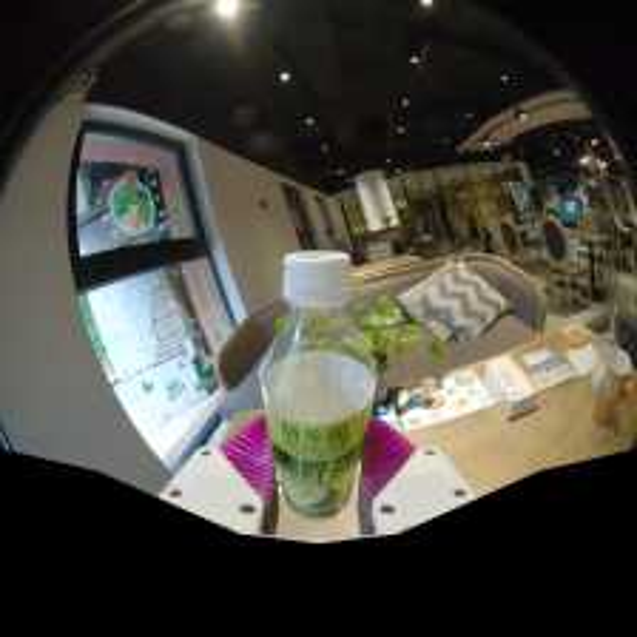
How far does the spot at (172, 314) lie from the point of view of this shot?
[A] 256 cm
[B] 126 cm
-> B
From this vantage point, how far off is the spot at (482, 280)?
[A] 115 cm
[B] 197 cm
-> A
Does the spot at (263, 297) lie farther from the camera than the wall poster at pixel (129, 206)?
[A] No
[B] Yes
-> B
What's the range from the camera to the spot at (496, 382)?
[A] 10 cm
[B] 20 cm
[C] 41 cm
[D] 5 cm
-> C
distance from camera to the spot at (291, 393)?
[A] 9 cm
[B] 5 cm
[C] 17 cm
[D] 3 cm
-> A
